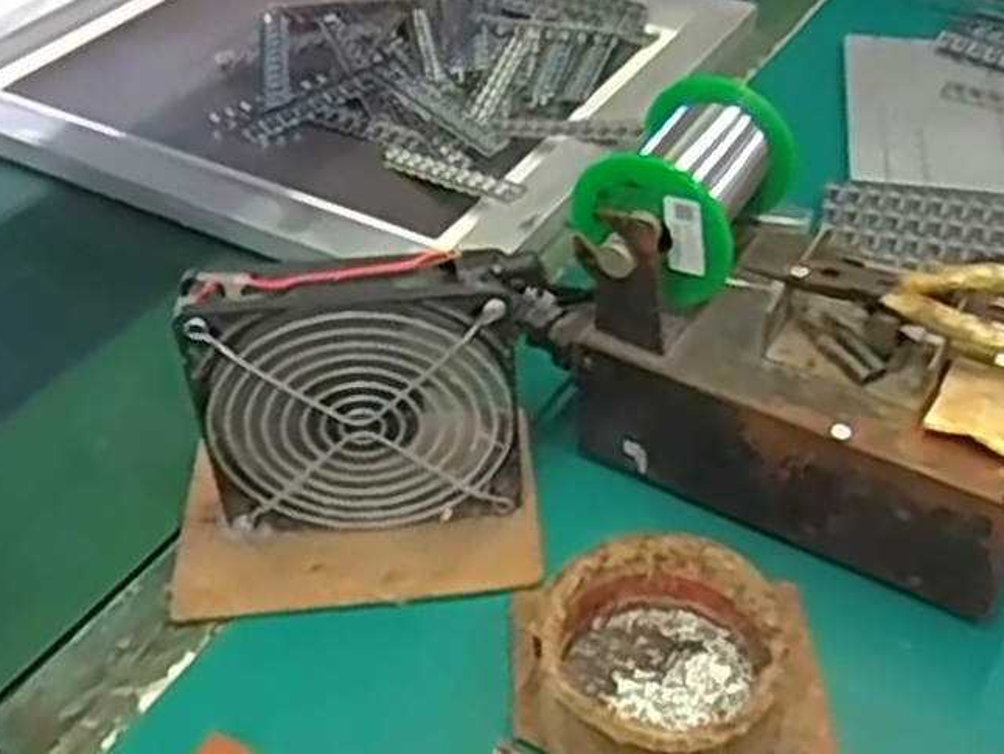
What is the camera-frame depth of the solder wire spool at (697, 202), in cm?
49.6
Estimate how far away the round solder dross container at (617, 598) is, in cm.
42.1
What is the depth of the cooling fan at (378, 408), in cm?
46.6
